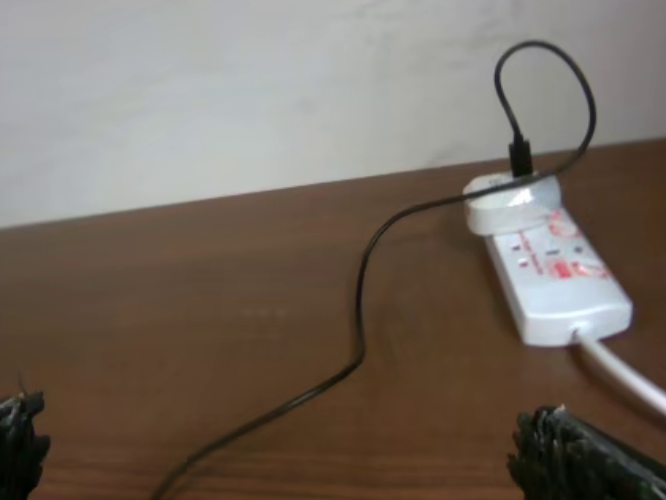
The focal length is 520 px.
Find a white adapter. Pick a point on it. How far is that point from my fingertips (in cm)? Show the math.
Where the fingertips would meet: pixel (282, 428), depth ~ 9.5 cm
White adapter: pixel (568, 302), depth ~ 32.5 cm
Forward = object depth - fingertip depth = 32.5 - 9.5 = 23.0 cm
Right of the fingertips ~ 18.1 cm
Down from the fingertips ~ 0.5 cm
Total distance = sqrt(forward**2 + right**2 + down**2) = sqrt(23.0**2 + 18.1**2 + 0.5**2) = 29.3 cm
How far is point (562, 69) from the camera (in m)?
0.539
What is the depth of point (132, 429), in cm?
34.6
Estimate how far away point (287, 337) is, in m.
0.395
